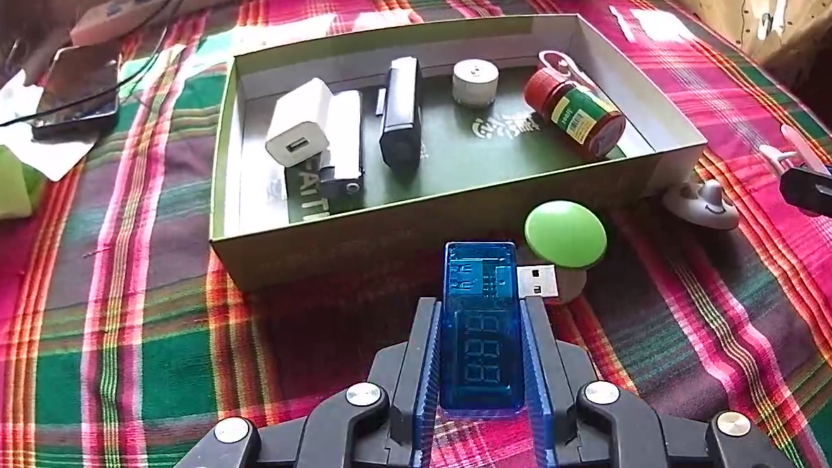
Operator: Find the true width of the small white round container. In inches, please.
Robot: 1.1
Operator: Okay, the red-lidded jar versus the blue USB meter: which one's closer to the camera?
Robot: blue USB meter
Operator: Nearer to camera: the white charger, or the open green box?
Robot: open green box
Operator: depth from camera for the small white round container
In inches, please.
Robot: 9.8
